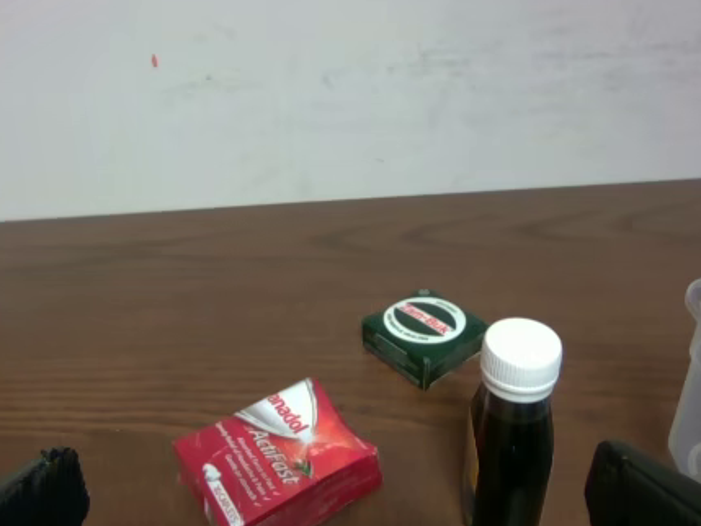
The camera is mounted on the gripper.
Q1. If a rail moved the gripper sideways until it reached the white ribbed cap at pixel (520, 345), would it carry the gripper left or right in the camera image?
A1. right

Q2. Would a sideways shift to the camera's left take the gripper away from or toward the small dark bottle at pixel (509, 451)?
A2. away from

